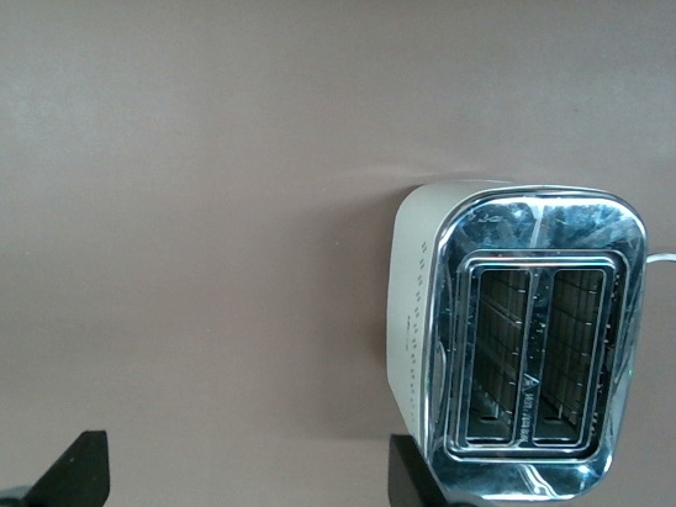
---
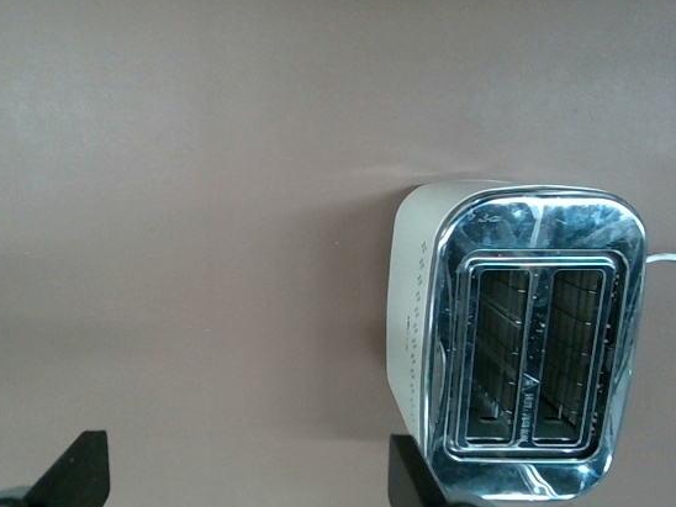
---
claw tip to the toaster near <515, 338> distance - 26.9 cm
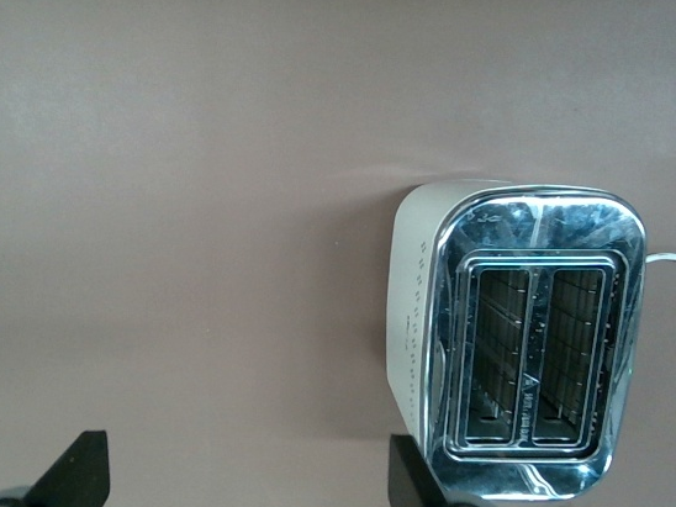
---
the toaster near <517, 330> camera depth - 35.6 cm
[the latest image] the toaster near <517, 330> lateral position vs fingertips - 18.7 cm to the right
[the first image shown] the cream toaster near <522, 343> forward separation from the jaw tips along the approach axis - 18.6 cm
